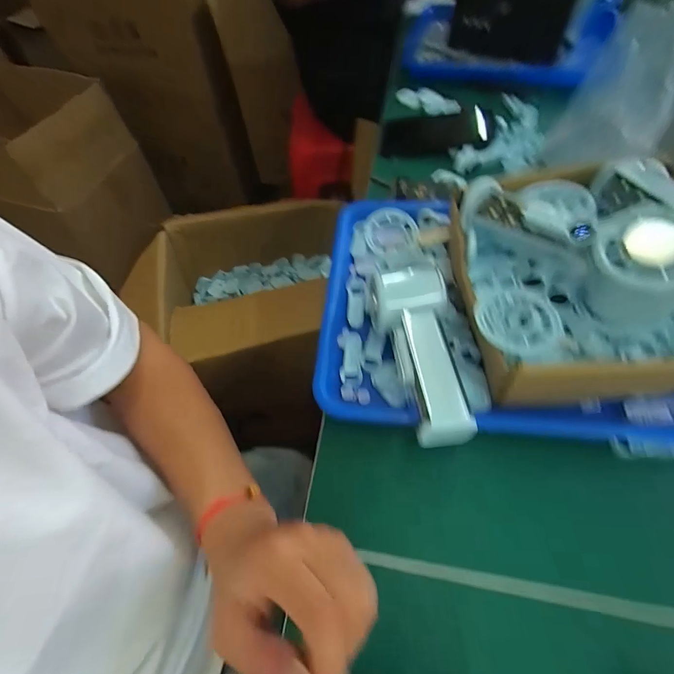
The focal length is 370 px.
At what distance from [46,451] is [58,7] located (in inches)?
62.67

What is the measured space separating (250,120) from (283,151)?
139 mm

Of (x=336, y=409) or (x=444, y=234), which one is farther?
(x=444, y=234)

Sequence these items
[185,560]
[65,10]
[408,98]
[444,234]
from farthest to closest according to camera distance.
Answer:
[65,10], [408,98], [444,234], [185,560]

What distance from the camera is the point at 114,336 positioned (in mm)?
256

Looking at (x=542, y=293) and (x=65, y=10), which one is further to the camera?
(x=65, y=10)

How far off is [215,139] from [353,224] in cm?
115.9

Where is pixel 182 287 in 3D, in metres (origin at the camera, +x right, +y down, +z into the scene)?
(-0.349, -0.113, 0.829)

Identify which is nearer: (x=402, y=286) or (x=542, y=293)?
(x=542, y=293)

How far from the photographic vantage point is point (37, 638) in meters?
0.17

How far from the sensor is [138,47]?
113.4 cm

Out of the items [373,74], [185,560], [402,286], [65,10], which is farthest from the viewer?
[65,10]

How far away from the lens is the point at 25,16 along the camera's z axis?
1.55 metres

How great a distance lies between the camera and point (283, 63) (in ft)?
3.19

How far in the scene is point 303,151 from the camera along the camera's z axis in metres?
0.89

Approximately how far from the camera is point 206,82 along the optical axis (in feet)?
3.81

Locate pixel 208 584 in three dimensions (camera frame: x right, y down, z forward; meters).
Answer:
(-0.103, 0.199, 0.294)

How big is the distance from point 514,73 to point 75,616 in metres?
0.73

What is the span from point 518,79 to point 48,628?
0.74 meters

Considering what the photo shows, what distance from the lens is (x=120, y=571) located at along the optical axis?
8.17 inches

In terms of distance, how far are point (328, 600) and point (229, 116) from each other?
1.42 meters

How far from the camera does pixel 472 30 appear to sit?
57.5 centimetres

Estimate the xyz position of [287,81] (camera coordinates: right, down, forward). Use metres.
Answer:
(-0.137, -0.711, 1.020)
